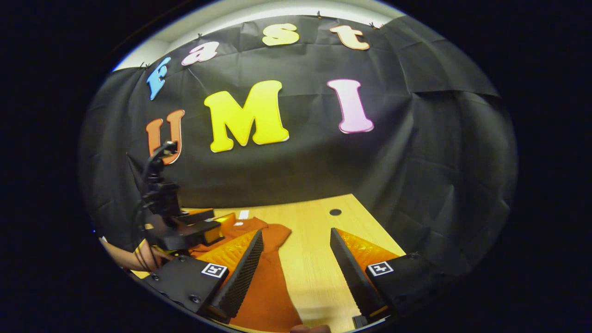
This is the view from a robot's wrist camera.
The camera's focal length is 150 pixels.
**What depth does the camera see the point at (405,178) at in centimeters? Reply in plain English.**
Around 69.8 centimeters.

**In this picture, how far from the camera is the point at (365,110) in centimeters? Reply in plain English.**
Maybe 59.5 centimeters.

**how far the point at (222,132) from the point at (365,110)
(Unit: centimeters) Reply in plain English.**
I get 66.0 centimeters.

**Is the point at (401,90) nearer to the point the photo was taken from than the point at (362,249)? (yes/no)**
no

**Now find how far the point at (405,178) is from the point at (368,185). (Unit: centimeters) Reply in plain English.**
The distance is about 25.4 centimeters.

